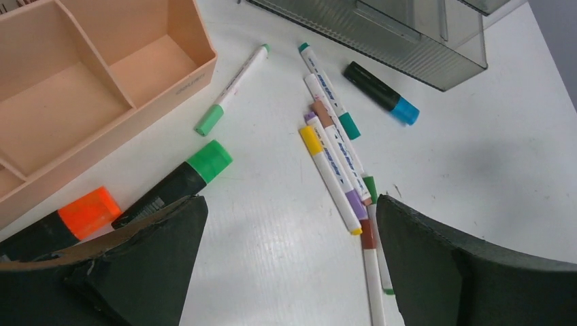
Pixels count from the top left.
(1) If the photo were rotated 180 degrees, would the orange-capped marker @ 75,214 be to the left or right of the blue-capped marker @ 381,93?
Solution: Right.
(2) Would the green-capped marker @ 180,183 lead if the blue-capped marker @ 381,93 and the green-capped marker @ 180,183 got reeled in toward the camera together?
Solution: Yes.
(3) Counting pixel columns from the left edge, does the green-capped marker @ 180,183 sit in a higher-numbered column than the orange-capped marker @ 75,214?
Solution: Yes.
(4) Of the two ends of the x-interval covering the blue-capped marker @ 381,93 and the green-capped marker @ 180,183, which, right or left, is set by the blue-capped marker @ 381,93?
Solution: Right.
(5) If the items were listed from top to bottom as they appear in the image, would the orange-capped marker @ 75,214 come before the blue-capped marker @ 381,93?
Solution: No.
